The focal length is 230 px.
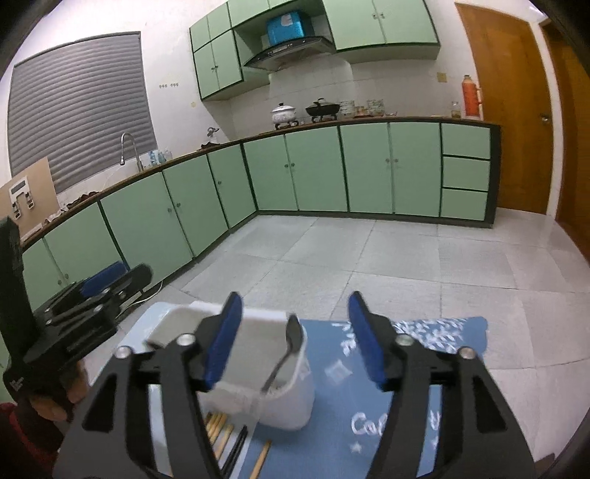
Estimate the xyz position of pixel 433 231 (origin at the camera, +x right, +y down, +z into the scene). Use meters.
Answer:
(0.960, -0.068, 1.382)

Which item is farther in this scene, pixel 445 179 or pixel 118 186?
pixel 445 179

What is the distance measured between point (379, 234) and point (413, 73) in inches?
57.57

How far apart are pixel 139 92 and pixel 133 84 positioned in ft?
0.365

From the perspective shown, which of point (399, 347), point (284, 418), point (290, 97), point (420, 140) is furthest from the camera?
point (290, 97)

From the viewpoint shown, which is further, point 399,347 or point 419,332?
point 419,332

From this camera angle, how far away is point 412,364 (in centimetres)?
6.1

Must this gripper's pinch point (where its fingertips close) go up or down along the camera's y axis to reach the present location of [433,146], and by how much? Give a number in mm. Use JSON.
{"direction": "up", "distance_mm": 660}

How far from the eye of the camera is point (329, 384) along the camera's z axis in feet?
0.734

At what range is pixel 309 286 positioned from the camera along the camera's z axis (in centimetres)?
117.3

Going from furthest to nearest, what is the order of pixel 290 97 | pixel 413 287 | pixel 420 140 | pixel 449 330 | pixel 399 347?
pixel 290 97 > pixel 420 140 > pixel 413 287 > pixel 449 330 > pixel 399 347

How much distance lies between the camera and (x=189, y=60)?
66.17 inches

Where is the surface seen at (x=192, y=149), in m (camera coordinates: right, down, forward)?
(-1.066, -0.950, 2.023)

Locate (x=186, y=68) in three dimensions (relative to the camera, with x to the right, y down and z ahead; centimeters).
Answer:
(-118.3, -185.4, 168.2)

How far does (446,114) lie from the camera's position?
1394 mm

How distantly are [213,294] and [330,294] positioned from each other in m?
0.674

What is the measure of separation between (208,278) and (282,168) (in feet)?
3.548

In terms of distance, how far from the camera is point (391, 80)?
146.9cm

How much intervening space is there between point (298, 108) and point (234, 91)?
0.737 m

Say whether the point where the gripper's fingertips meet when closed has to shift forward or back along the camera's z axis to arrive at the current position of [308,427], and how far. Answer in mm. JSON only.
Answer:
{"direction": "forward", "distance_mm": 50}

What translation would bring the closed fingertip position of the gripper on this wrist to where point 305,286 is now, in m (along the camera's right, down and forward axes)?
(0.050, 0.204, 1.049)

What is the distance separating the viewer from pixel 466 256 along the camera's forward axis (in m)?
1.072

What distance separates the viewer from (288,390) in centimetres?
12.5

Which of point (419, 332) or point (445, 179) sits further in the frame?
point (445, 179)

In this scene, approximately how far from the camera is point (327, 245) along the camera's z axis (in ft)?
4.915

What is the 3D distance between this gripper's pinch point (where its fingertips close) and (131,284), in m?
0.128

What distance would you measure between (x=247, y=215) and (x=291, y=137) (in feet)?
2.784
